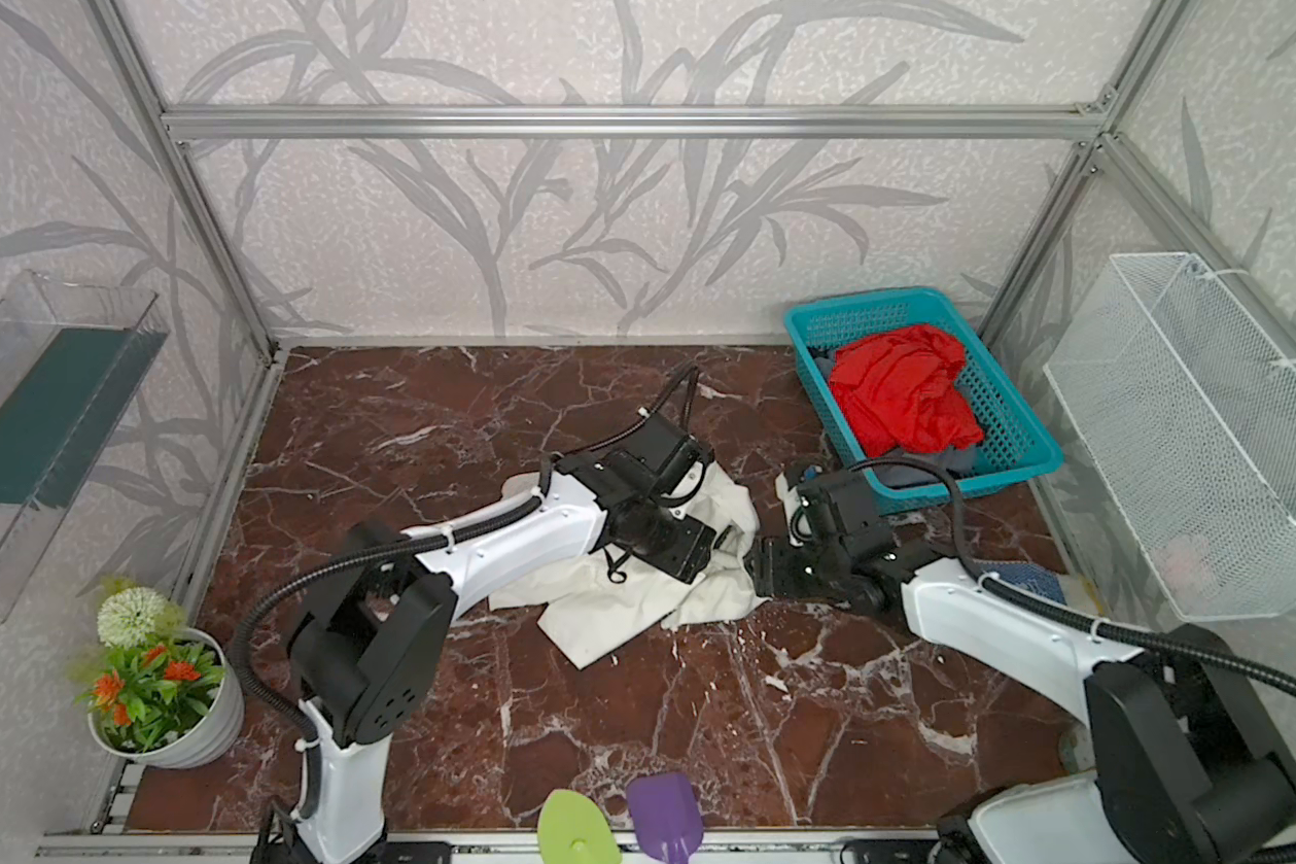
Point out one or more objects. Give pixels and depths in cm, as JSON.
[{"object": "green toy shovel", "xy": [579, 854], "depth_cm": 76.3}, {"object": "red t-shirt", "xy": [896, 392], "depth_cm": 103.1}, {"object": "aluminium frame crossbar", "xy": [1029, 123], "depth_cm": 97.4}, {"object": "pink object in wire basket", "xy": [1179, 559], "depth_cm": 75.7}, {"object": "purple toy shovel", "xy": [666, 808], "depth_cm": 79.0}]
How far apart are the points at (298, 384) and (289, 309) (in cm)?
13.4
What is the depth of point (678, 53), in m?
0.93
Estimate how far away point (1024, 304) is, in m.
1.18
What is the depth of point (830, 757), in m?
0.83
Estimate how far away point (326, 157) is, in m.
1.03
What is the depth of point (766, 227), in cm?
113.2
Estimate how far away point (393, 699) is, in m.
0.51
